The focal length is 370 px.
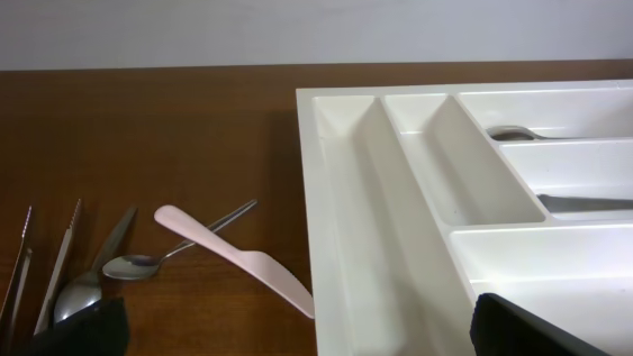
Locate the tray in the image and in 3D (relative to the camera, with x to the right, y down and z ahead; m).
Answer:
[331,242], at (0.010, 0.043, 0.244)

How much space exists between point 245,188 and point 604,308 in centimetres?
30.6

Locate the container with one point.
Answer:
[335,209]

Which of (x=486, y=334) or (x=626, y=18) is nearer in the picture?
(x=486, y=334)

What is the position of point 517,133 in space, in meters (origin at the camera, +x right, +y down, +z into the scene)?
(0.235, -0.052, 0.435)

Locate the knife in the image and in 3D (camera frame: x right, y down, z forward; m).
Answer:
(234, 259), at (-0.066, 0.066, 0.291)

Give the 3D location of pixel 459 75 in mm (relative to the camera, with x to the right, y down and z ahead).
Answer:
(221, -158, 576)

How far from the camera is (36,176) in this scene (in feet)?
1.226

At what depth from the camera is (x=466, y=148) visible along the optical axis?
37.6 centimetres

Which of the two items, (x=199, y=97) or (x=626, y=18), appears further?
(x=626, y=18)

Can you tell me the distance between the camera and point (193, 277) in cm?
28.0

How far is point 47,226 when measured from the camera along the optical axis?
12.55 inches

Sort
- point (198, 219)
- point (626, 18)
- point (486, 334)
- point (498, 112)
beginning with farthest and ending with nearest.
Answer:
point (626, 18)
point (498, 112)
point (198, 219)
point (486, 334)

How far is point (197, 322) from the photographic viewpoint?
0.252 m

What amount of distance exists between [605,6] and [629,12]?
43mm

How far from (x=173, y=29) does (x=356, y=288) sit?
493 millimetres

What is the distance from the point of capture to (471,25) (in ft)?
1.918

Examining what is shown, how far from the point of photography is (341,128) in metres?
0.427

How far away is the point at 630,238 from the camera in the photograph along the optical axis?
0.268 meters

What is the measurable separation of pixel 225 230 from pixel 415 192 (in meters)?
0.165
